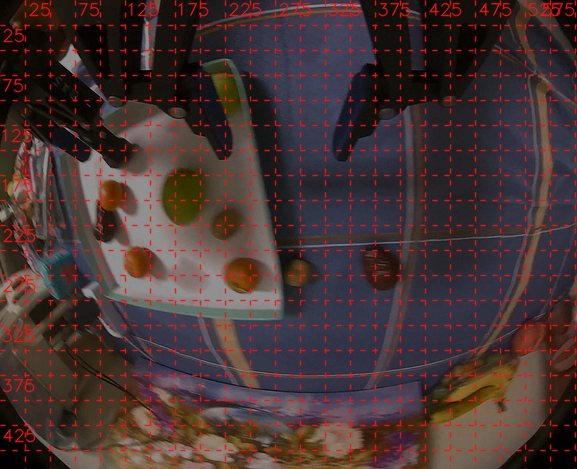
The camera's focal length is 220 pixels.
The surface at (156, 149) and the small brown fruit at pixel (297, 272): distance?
18.2 cm
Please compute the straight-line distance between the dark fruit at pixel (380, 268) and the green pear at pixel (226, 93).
18.4 cm
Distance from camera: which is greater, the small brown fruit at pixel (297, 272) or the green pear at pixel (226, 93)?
The small brown fruit
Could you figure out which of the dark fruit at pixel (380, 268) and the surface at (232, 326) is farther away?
The surface at (232, 326)
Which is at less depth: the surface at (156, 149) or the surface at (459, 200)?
The surface at (459, 200)
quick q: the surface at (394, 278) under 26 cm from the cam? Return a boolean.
True
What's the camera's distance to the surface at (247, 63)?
15.3 cm
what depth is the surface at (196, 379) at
32.1 cm
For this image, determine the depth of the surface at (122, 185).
20.7 cm
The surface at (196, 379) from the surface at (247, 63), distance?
50.1 cm
